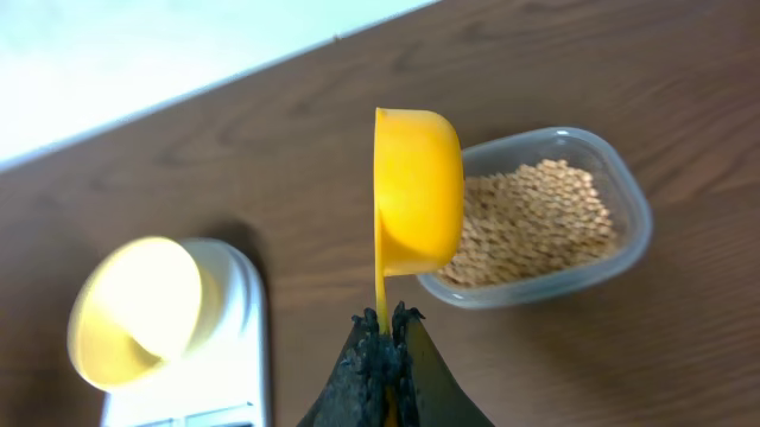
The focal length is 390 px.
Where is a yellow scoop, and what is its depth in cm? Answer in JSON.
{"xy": [401, 250], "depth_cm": 11.3}
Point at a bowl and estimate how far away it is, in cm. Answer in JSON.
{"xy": [571, 144], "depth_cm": 28.9}
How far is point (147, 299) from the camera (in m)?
0.35
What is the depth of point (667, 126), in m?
0.34
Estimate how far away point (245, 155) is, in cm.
46.9
